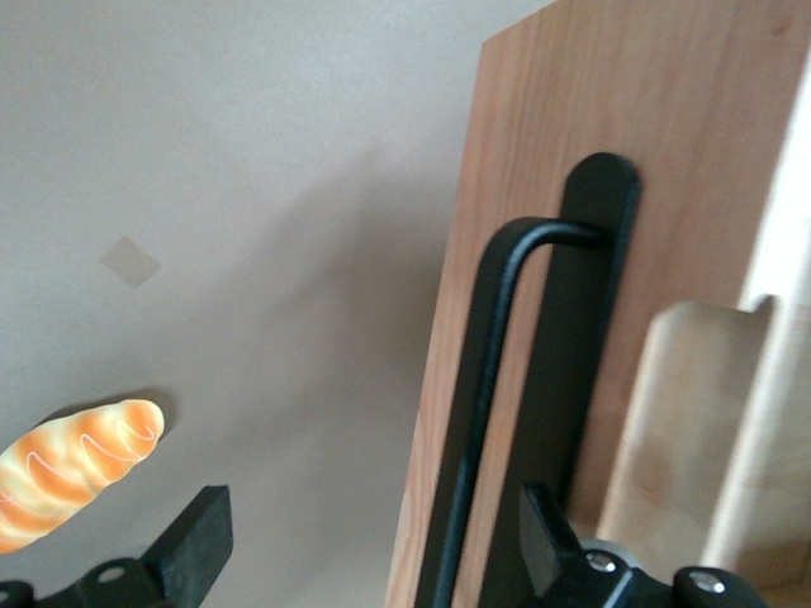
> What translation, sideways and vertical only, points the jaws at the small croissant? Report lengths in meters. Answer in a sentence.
Move 0.219 meters left and 0.077 meters down.
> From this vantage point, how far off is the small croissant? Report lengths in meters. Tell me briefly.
Approximately 0.322 meters.
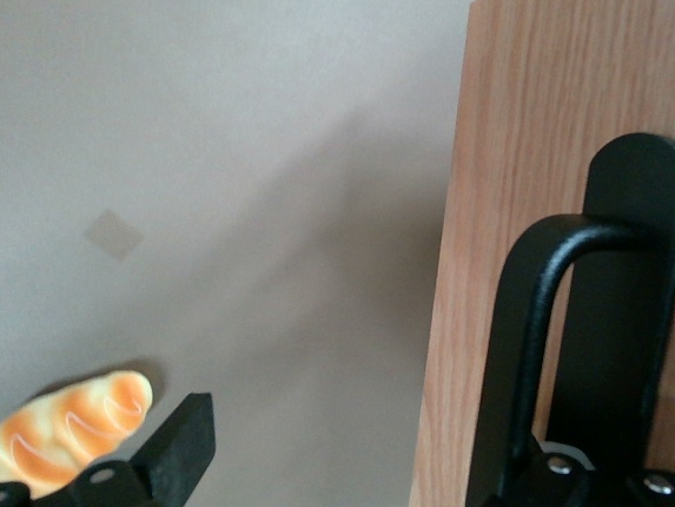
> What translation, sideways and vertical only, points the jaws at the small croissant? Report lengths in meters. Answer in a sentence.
Move 0.192 meters left and 0.098 meters down.
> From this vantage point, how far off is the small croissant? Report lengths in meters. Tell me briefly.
Approximately 0.298 meters.
